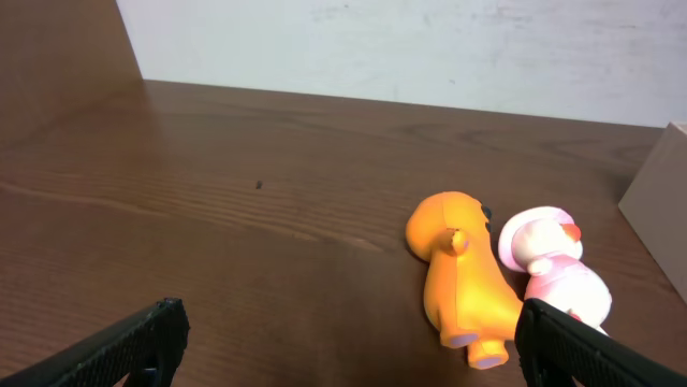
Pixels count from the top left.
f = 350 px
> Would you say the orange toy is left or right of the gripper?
Right, judging by the image.
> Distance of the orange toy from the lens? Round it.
I'd say 22 cm.
